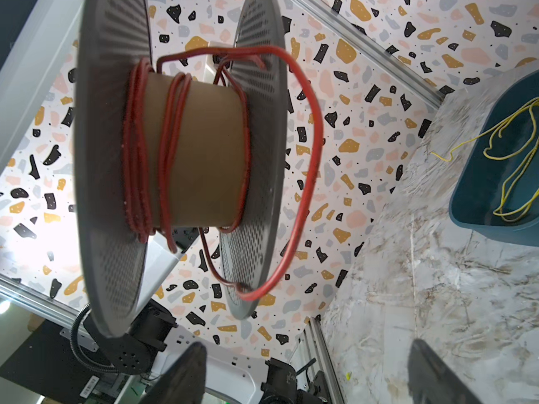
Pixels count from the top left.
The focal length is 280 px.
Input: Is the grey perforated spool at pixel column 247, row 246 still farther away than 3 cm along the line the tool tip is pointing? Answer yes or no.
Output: yes
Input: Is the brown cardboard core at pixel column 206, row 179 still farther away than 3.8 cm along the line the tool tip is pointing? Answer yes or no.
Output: yes
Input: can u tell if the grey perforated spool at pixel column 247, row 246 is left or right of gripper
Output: left
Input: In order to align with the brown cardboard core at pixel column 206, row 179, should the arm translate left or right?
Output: left
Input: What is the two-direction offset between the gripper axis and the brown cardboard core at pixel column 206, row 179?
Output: left 5.3 cm / up 2.5 cm
